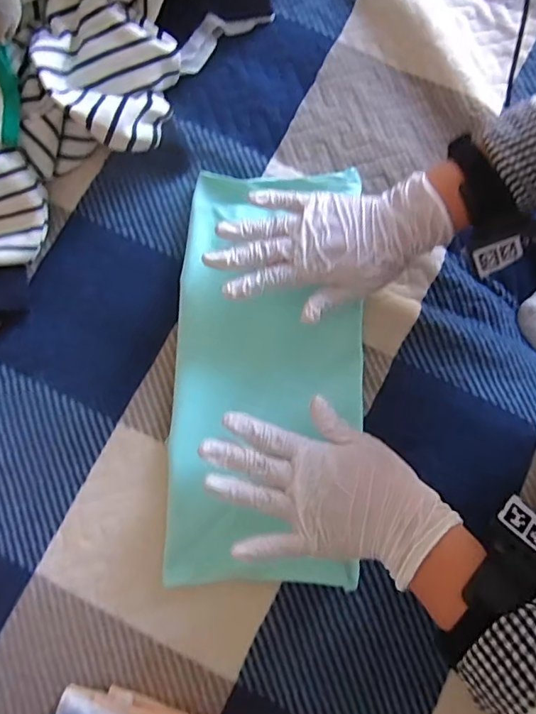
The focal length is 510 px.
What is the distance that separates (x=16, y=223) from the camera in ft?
1.561

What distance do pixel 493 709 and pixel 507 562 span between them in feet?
0.261

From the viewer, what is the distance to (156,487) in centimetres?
46.9

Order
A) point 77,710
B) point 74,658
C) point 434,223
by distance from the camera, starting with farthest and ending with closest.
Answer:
point 74,658
point 77,710
point 434,223

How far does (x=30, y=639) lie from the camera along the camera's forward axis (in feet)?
1.533

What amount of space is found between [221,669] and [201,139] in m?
0.464

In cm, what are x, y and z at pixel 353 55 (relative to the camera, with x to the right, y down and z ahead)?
(9.0, -31.5, 48.0)

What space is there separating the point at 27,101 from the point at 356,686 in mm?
567

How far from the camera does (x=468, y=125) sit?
1.492 ft

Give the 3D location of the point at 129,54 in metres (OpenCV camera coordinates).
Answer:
(-0.122, -0.277, 0.437)

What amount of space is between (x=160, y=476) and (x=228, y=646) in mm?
143

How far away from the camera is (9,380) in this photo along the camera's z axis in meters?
0.488

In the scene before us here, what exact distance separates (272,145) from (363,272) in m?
0.184

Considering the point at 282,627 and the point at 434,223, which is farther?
the point at 282,627

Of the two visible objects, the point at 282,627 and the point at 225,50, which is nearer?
the point at 282,627

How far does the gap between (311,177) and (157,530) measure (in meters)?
0.340

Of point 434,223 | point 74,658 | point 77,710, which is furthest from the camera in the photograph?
point 74,658

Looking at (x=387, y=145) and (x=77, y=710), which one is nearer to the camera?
(x=77, y=710)

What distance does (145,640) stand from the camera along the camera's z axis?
1.506 feet

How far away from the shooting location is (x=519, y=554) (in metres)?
0.347

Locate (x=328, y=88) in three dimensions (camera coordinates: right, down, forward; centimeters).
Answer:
(6.4, -27.8, 48.0)

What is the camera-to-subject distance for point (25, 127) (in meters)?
0.455

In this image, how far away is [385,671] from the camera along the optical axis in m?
0.433
